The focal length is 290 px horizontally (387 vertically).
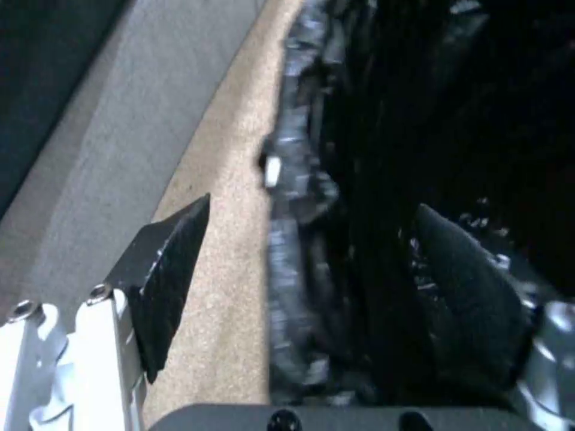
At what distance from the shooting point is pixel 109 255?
369 millimetres

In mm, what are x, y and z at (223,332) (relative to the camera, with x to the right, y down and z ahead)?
(-79, 109, 360)

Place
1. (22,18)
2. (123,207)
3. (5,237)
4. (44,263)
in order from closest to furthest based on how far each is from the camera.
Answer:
(22,18) < (5,237) < (44,263) < (123,207)

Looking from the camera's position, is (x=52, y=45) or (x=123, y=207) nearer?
(x=52, y=45)

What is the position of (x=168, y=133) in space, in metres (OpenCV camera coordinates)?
(-0.164, -0.084, 0.401)

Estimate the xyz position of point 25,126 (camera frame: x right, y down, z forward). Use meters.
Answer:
(-0.222, -0.057, 0.245)

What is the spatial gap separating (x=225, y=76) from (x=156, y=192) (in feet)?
0.600

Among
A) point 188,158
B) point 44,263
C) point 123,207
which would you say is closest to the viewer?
point 44,263

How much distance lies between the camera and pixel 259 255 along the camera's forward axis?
38.4 cm

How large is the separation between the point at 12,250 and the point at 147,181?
0.152 meters

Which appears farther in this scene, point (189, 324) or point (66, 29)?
point (189, 324)

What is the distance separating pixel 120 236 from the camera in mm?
375

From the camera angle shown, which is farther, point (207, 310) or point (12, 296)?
point (207, 310)

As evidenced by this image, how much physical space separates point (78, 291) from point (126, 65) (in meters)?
0.206

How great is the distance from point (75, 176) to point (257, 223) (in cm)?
20.8

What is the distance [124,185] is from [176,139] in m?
0.091

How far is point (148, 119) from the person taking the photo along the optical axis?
0.364 m

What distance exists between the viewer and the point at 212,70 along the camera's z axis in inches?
17.59

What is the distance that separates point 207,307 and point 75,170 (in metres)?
0.187

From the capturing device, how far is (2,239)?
258 millimetres

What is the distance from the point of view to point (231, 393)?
33.6cm

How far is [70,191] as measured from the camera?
0.300 m

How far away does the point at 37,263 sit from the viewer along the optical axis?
29.1 centimetres
